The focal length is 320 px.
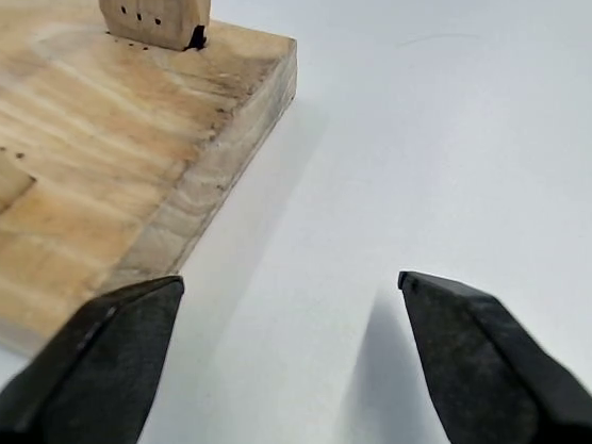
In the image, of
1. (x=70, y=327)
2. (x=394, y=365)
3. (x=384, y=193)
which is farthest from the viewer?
(x=384, y=193)

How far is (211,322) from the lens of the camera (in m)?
0.107

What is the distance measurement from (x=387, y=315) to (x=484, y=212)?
67 millimetres

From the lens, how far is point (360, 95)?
187mm

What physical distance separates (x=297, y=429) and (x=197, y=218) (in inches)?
3.19

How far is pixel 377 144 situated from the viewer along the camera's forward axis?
163 mm

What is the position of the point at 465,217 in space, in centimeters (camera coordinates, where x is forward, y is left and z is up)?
(13.6, -7.2, 0.2)

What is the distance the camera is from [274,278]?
0.388ft

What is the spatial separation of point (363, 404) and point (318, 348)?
0.068 ft

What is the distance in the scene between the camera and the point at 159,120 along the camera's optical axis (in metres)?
0.132

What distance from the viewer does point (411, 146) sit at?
0.532 ft

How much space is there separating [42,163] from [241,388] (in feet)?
0.340

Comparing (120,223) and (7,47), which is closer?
(120,223)

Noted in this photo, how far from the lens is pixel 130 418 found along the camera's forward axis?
6.9cm

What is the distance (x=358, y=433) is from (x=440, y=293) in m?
0.048

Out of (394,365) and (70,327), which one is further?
(394,365)

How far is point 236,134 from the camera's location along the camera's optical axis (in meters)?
0.140

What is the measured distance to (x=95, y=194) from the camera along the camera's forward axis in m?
0.109

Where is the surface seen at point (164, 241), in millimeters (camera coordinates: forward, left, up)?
(111, 45, -7)

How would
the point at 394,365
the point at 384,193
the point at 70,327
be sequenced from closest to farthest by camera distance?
the point at 70,327 < the point at 394,365 < the point at 384,193

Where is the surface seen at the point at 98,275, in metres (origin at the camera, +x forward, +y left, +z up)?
(0.092, 0.056, -0.015)

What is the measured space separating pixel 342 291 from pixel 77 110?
127mm

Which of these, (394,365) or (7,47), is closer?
(394,365)
